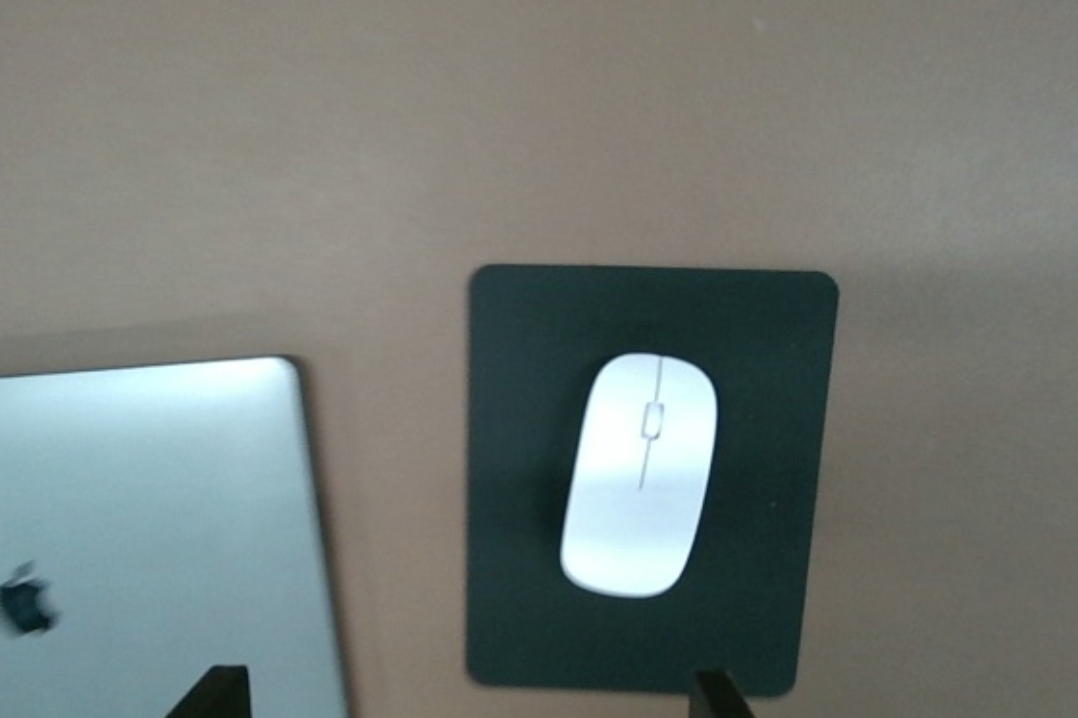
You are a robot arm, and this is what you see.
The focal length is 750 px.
| the mouse tip-to-tip length (millimeters) | 111 |
| the silver laptop camera depth (millimeters) | 354 |
| the mouse physical width (millimeters) | 58 |
| distance the silver laptop at pixel x=110, y=534 to the mouse at pixel x=645, y=457 (millimeters) | 254 |
